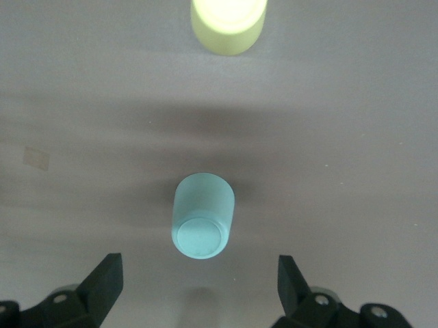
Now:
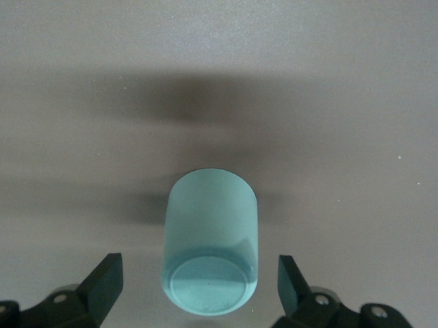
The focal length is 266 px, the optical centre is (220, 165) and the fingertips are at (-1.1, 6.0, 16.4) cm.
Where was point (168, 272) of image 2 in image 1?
[176, 229]
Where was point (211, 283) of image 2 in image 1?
[200, 236]
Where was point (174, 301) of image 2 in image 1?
[179, 247]
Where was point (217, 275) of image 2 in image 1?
[204, 230]
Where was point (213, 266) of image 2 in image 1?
[202, 224]
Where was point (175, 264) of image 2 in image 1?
[180, 223]
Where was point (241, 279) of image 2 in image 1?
[218, 233]
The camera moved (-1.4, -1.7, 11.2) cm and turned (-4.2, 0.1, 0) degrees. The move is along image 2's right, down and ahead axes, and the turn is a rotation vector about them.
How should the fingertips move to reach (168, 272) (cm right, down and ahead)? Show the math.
Same point in image 1: (176, 229)
Lens distortion: small
Without the rotation = (176, 229) rotated by (4.2, -0.1, 0) degrees = (176, 209)
Disparity in y = 209 − 272 = -63 px
Pixels from centre = 209 − 165 = 44 px
Depth = (focal length × move down − pixels from centre × move ahead) / disparity = (266 × (-1.7) − 44 × 11.2) / (-63) = (-452.2 − 492.8) / (-63) = -945 / (-63) = 15.0 cm
Right of the camera = (x − centre x) × depth / focal length = (168 − 220) × 15.0 / 266 = -2.9 cm
Down from the camera = (y − centre y) × depth / focal length = (272 − 165) × 15.0 / 266 = 6.0 cm
Offset = (right, down, depth) − fingertips = (-2.9, 6.0, 15.0) − (-1.1, 6.0, 16.4) = (-1.8, 0.0, -1.4) cm
Between the fingers? yes
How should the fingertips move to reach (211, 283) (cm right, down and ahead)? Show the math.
Same point in image 1: (200, 236)
Lens distortion: small
Without the rotation = (200, 236) rotated by (4.2, -0.1, 0) degrees = (200, 215)
Disparity in y = 215 − 283 = -68 px
Pixels from centre = 215 − 165 = 50 px
Depth = (focal length × move down − pixels from centre × move ahead) / disparity = (266 × (-1.7) − 50 × 11.2) / (-68) = (-452.2 − 560) / (-68) = -1012.2 / (-68) = 14.9 cm
Right of the camera = (x − centre x) × depth / focal length = (211 − 220) × 14.9 / 266 = -0.5 cm
Down from the camera = (y − centre y) × depth / focal length = (283 − 165) × 14.9 / 266 = 6.6 cm
Offset = (right, down, depth) − fingertips = (-0.5, 6.6, 14.9) − (-1.1, 6.0, 16.4) = (0.6, 0.6, -1.5) cm
Between the fingers? yes
